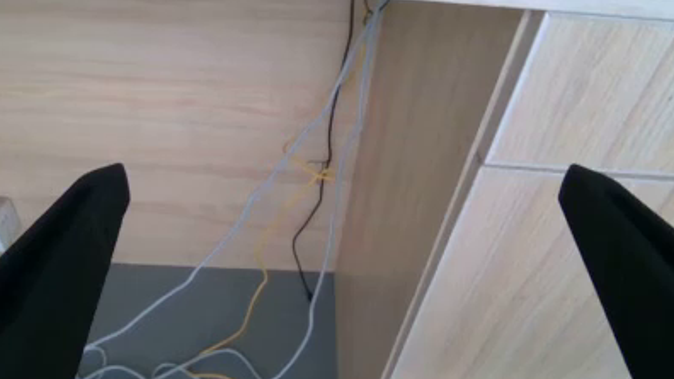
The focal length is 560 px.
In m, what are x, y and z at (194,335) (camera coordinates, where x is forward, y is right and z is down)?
(1.177, -0.295, 0.305)

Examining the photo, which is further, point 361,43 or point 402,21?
point 361,43

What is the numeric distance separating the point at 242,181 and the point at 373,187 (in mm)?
351

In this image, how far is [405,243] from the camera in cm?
64.6

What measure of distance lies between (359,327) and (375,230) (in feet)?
0.616

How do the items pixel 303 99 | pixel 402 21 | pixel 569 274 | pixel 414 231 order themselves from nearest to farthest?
pixel 569 274
pixel 414 231
pixel 402 21
pixel 303 99

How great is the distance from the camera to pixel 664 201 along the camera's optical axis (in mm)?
476

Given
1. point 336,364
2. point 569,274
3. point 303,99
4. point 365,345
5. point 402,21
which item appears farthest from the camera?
point 336,364

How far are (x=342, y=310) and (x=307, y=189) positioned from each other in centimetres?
24.4

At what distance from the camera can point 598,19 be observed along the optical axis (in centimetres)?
35.9

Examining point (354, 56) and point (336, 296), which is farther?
point (336, 296)

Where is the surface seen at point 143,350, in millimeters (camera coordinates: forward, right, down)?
(1146, -393, 330)

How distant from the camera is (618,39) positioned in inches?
14.57

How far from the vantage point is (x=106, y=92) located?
964 millimetres

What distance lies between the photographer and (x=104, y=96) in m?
0.969

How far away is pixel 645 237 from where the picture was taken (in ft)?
0.364

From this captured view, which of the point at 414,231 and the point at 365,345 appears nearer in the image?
the point at 414,231

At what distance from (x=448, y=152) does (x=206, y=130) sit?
614 millimetres

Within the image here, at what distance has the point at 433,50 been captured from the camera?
585mm

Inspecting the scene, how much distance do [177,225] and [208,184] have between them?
0.145 metres

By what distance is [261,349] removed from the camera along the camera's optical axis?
117.4 cm

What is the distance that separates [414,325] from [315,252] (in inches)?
25.95

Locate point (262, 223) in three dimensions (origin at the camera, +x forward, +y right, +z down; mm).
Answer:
(1193, -154, 72)
